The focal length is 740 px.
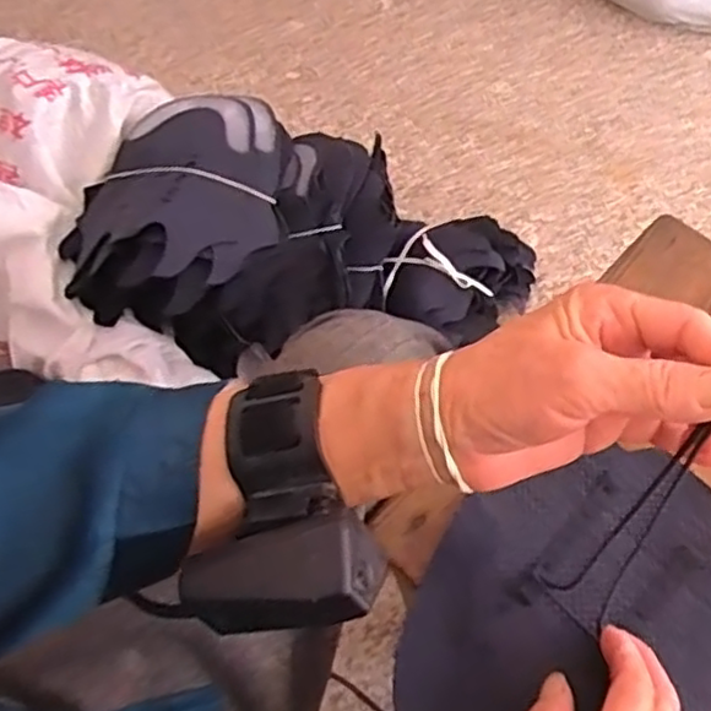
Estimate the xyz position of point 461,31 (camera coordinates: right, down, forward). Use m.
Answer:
(0.191, -0.580, 1.251)

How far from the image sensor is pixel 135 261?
781 millimetres

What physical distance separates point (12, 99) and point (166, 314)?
1.118 feet

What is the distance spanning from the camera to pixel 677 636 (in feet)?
1.371

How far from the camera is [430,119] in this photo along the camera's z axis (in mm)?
1186

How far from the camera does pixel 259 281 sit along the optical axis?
0.821m

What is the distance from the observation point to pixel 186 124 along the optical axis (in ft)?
2.836

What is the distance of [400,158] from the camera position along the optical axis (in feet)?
3.786

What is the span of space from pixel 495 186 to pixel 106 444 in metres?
0.897

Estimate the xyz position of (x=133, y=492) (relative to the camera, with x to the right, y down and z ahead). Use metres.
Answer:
(-0.077, 0.047, 0.308)

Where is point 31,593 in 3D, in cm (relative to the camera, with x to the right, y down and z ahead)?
(-11.3, 8.4, 31.9)

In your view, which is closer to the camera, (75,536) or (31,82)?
(75,536)

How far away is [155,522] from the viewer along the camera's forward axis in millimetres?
311

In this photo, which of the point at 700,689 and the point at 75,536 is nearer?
the point at 75,536

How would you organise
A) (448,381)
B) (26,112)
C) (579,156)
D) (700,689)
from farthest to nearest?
(579,156), (26,112), (700,689), (448,381)

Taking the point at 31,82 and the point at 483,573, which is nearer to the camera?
the point at 483,573

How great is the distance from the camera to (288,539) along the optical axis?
0.294 m

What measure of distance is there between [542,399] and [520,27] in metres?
1.179

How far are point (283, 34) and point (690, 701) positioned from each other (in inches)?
47.80

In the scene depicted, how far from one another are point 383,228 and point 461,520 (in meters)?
0.489

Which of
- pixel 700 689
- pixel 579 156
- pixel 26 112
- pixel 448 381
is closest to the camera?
pixel 448 381

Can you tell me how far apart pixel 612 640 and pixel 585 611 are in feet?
0.116

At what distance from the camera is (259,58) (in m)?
1.298
